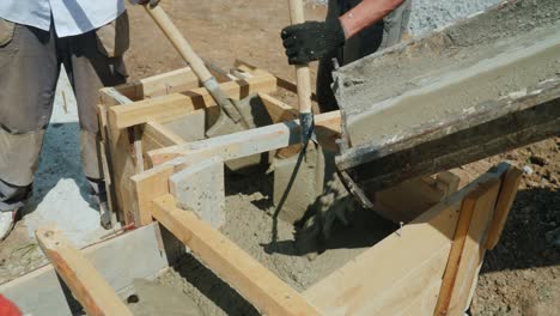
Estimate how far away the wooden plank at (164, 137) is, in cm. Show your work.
Edge pixels: (143, 141), (185, 141)
Physical span: about 19.9 cm
Span in the image = 185 - 143 = 42 px
Focal length: about 520 px
Depth = focal length * physical span / span in the image = 520 * 19.9 / 42 = 246.4 cm
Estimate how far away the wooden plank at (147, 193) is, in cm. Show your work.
Edge pixels: (152, 168), (152, 221)
Physical span: about 18.9 cm
Span in the image = 221 - 168 = 53 px
Depth = focal length * physical span / span in the image = 520 * 18.9 / 53 = 185.4 cm
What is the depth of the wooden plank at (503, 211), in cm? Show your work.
Edge pixels: (514, 166), (487, 249)
Physical span: about 33.0 cm
Span in the image = sqrt((514 - 487)^2 + (249 - 166)^2) = 87 px
Depth = focal length * physical span / span in the image = 520 * 33.0 / 87 = 197.2 cm
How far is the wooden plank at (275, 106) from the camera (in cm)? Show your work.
Edge pixels: (257, 95), (298, 116)
Physical span: about 23.7 cm
Span in the image = sqrt((298 - 257)^2 + (116 - 95)^2) = 46 px
Depth = focal length * physical span / span in the image = 520 * 23.7 / 46 = 267.9 cm
